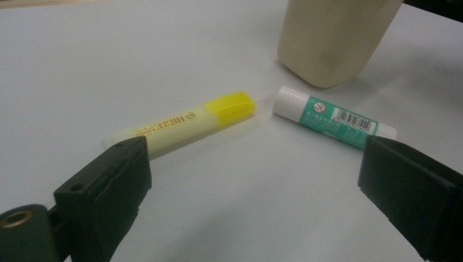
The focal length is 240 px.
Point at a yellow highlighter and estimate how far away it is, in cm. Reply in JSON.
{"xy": [230, 108], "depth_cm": 19.6}
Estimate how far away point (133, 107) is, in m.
0.204
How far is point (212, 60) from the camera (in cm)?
26.9
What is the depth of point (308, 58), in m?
0.232
